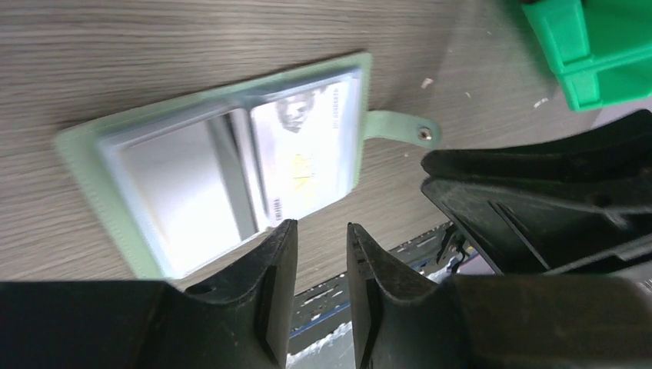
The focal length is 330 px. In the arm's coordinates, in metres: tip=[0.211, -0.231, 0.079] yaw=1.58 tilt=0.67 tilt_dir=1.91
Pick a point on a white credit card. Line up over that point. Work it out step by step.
White credit card: at (304, 123)
Spot straight below the gripper: (263, 170)
Error right in the image ≈ 0.028 m
Error up in the image ≈ 0.020 m
Image right, in the arm's axes = (cos(yaw), sin(yaw)) = (cos(1.58), sin(1.58)) = (-0.009, 1.000)
Image up, in the arm's axes = (-sin(yaw), cos(yaw)) = (-1.000, -0.009)
Move = error right × image right + error up × image up = 0.028 × (-0.009, 1.000) + 0.020 × (-1.000, -0.009) = (-0.020, 0.028) m
New position = tip + move = (0.211, -0.231) + (-0.020, 0.028) = (0.191, -0.203) m
Distance to move = √((-0.020)² + 0.028²) = 0.034 m
Already lined up (within 0.02 m)? 0.034 ≥ 0.02, so no
